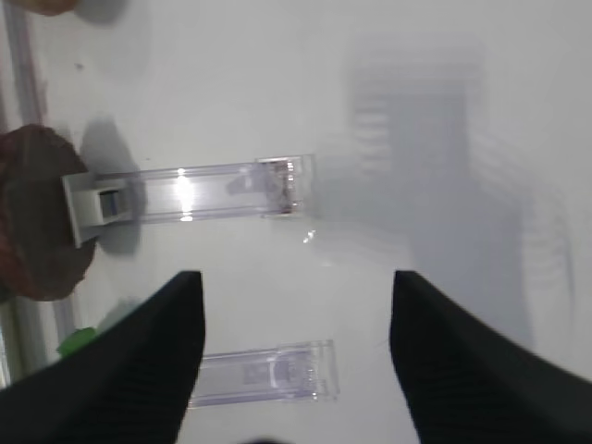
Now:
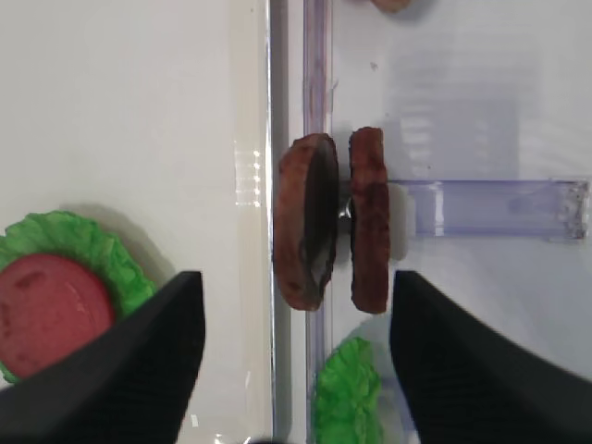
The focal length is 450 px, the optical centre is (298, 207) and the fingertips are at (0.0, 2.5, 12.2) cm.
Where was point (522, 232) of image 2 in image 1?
[239, 212]
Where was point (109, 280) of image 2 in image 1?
out of view
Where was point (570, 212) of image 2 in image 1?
[278, 189]
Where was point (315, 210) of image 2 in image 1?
out of view
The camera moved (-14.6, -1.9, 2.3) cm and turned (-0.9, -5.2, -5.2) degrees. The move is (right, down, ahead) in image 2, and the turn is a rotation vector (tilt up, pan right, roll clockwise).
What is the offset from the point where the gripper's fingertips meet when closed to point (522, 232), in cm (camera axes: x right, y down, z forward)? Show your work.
In image 1: (239, 212)
Lens distortion: small
Corrected for the turn = (239, 212) rotated by (0.9, 5.2, 5.2) degrees = (280, 201)
Disparity in x = 280 − 522 = -242 px
Pixels from centre = 280 − 298 = -18 px
Depth = (focal length × move right − pixels from centre × move ahead) ÷ disparity = (450 × (-14.6) − (-18) × 2.3) ÷ (-242) = (-6570 − (-41.4)) ÷ (-242) = -6528.6 ÷ (-242) = 27.0 cm
Right of the camera = (x − centre x) × depth ÷ focal length = (522 − 298) × 27.0 ÷ 450 = 13.4 cm
Down from the camera = (y − centre y) × depth ÷ focal length = (232 − 207) × 27.0 ÷ 450 = 1.5 cm
Offset = (right, down, depth) − fingertips = (13.4, 1.5, 27.0) − (0.0, 2.5, 12.2) = (13.4, -1.0, 14.8) cm
Is that point where the fingertips would close? no
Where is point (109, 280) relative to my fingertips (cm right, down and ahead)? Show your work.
In image 1: out of view, so can't triangulate
Depth ≈ 27.4 cm
Right of the camera = (x − centre x) × depth ÷ focal length = (109 − 298) × 27.4 ÷ 450 = -11.5 cm
Down from the camera = (y − centre y) × depth ÷ focal length = (280 − 207) × 27.4 ÷ 450 = 4.4 cm
Offset = (right, down, depth) − fingertips = (-11.5, 4.4, 27.4) − (0.0, 2.5, 12.2) = (-11.5, 1.9, 15.2) cm
Is that point where the fingertips would close? no
